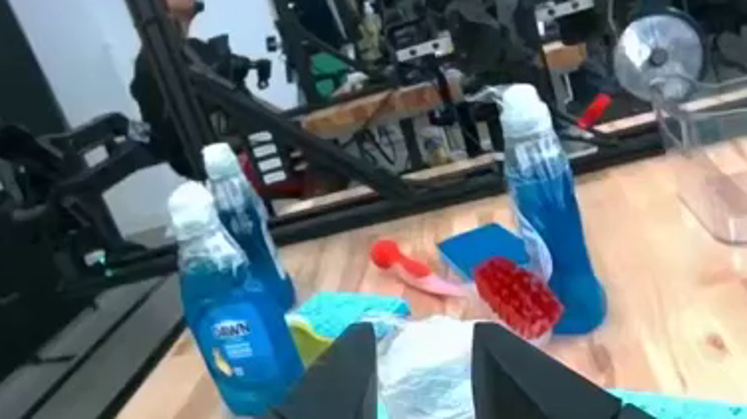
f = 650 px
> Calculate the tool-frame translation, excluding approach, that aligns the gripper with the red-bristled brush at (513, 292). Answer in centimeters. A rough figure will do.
The gripper should go 8 cm to the right and 12 cm down.
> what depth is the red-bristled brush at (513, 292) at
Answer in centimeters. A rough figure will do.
Depth: 42 cm.
